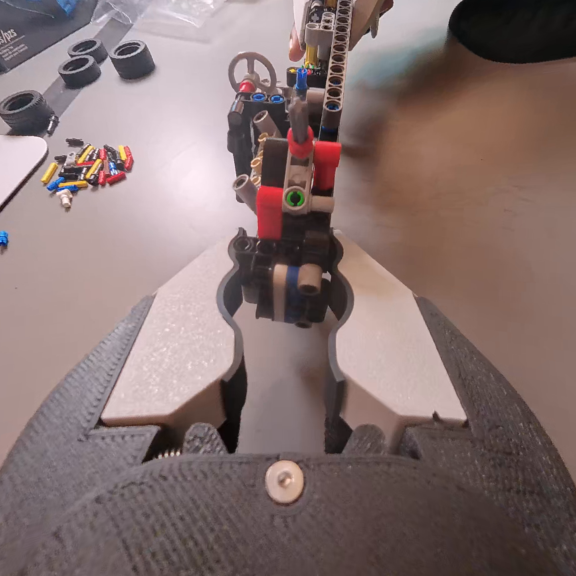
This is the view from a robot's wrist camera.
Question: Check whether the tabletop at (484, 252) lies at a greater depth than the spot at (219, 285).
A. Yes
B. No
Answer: A

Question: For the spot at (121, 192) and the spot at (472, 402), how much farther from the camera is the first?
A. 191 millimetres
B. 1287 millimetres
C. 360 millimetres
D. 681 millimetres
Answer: A

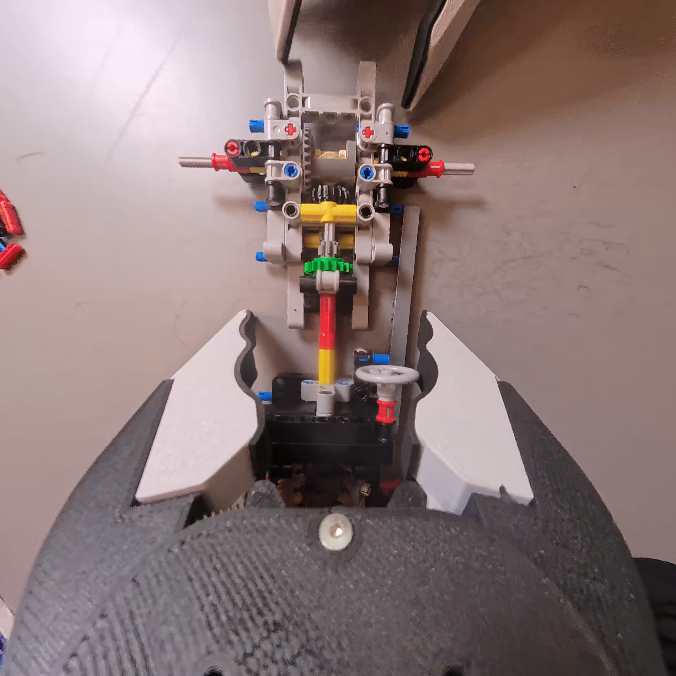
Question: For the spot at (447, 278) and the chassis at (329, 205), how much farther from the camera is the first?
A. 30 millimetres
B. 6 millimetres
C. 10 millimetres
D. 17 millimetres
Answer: A

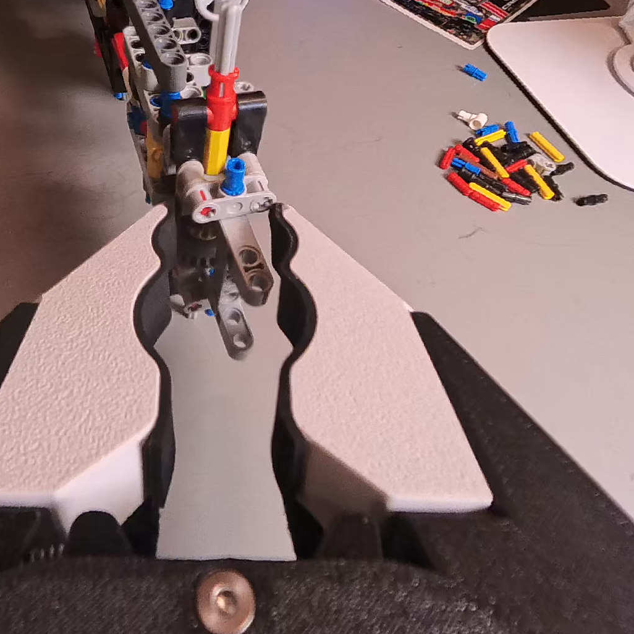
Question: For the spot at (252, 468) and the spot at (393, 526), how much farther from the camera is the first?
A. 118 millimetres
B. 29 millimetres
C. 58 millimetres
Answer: A

